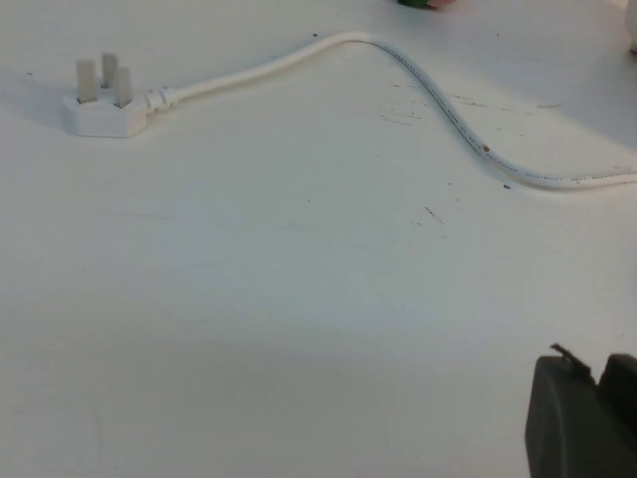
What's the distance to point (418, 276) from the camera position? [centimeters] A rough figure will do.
28 cm
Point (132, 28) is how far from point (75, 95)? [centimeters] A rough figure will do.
11 cm
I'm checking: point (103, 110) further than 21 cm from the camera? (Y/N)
Y
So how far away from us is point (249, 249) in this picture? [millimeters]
276 mm
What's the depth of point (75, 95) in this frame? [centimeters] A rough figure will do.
31 cm
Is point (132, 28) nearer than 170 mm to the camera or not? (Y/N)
N
